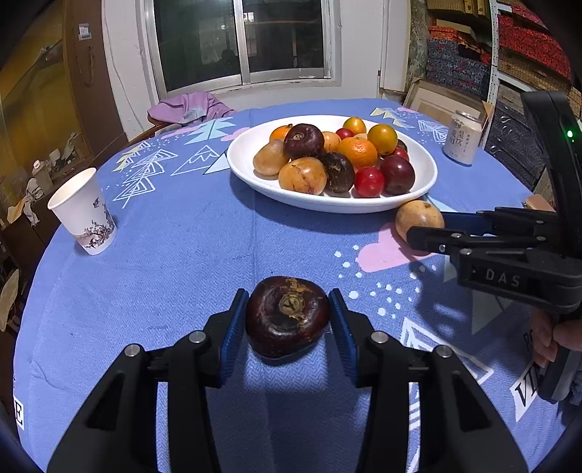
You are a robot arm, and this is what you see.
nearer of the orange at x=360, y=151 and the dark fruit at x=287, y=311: dark fruit
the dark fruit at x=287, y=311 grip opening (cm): 4.1
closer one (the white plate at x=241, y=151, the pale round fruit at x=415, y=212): pale round fruit
